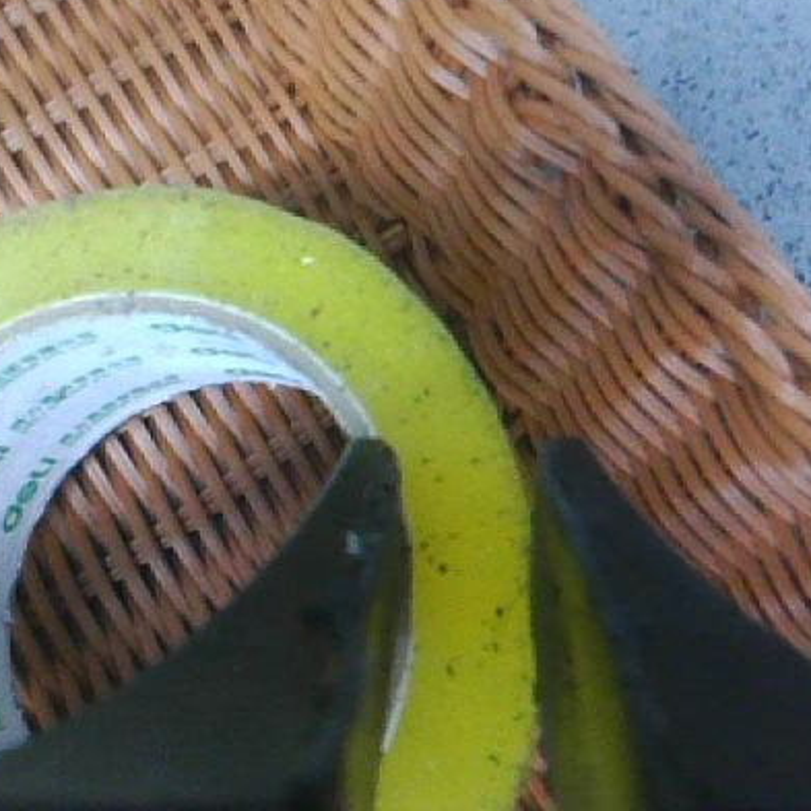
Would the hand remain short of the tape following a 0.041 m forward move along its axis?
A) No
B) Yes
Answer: A)
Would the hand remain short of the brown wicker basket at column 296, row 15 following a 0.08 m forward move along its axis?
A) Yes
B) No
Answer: A)
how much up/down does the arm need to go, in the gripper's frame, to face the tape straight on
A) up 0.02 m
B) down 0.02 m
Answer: A)
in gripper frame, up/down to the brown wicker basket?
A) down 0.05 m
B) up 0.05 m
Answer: B)
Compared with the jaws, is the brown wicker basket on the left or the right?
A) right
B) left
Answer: B)
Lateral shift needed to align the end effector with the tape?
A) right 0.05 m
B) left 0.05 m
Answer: B)
